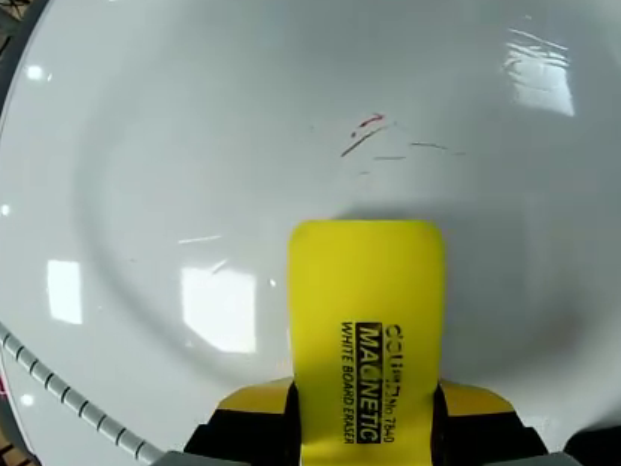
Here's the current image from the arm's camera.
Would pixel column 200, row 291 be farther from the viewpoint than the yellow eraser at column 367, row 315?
Yes.
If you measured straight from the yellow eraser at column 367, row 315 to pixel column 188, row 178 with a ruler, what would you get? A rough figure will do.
About 4in.
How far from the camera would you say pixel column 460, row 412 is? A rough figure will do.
About 3in.
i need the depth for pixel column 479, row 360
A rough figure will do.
About 5in.
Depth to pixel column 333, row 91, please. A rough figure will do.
About 5in.
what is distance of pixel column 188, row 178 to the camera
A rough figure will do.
About 5in.
